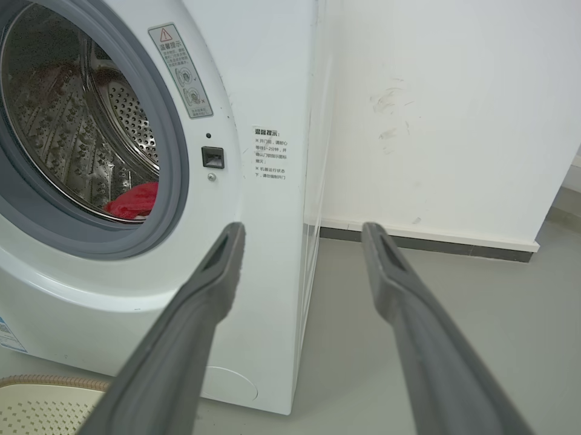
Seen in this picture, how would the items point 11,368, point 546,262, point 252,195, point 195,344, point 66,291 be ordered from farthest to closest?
1. point 546,262
2. point 11,368
3. point 66,291
4. point 252,195
5. point 195,344

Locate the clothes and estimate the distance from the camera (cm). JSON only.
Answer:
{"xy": [133, 201], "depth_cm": 55.6}

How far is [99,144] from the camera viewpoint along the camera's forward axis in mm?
718

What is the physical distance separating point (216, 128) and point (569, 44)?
0.89 meters

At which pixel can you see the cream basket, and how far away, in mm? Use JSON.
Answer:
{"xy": [28, 398], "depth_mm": 441}

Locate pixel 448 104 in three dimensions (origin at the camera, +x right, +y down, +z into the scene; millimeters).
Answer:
(419, -303, 769)

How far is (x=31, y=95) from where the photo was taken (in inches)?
22.38

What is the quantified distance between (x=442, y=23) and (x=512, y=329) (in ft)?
2.54

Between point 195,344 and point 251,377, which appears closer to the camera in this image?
point 195,344

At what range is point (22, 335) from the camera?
55.4cm

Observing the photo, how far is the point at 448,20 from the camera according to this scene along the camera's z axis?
0.68m

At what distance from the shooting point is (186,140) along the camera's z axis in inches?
12.13

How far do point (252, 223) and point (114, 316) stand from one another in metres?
0.30

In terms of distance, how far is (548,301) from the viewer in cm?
79.3

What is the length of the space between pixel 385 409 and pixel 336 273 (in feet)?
1.28

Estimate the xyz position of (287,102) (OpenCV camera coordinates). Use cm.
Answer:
(-0.3, -9.8, 25.1)

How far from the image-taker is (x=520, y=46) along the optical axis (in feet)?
2.22

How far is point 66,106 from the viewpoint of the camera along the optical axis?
0.65 metres

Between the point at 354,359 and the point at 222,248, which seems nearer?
the point at 222,248
